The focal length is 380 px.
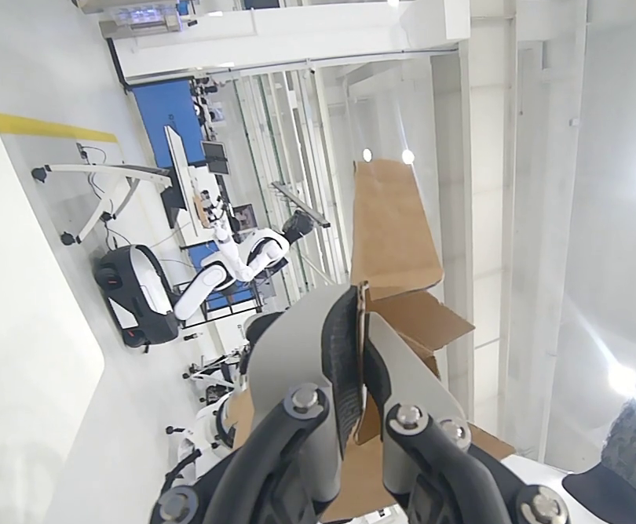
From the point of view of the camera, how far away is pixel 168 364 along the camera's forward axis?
3.733m

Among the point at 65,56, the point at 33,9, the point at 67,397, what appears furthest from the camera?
the point at 65,56

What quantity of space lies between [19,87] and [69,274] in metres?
1.216

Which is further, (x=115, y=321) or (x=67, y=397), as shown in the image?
(x=115, y=321)

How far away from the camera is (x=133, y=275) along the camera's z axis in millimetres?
2785

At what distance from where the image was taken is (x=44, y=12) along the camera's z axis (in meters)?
3.495

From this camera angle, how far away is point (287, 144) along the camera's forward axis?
22.151 feet

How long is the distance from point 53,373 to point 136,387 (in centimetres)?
256.0

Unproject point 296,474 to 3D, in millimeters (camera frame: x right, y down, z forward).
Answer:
(-5, 48, 79)

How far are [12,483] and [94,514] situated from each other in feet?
5.764

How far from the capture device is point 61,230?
8.186ft

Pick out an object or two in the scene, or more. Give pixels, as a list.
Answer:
- carton (393,216)

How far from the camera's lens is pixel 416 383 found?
0.311ft

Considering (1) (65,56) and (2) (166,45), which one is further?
(2) (166,45)

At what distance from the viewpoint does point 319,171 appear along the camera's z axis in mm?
6654

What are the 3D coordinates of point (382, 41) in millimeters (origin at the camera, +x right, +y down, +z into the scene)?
(714, -2423, 4388)

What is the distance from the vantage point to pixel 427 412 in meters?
0.085

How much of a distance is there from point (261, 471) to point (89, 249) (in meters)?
3.240
